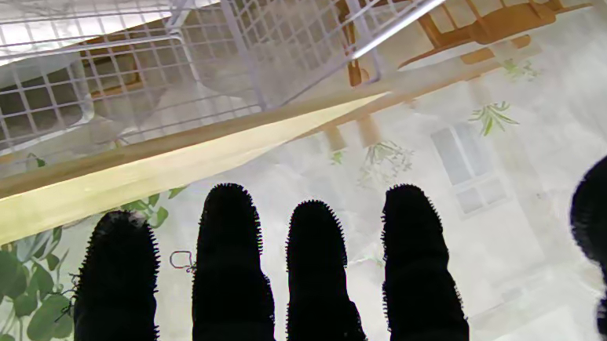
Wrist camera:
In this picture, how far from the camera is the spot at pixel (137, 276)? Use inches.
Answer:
Around 4.1 in.
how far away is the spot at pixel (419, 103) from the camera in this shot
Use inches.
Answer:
Around 28.1 in.
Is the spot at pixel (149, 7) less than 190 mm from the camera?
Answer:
no
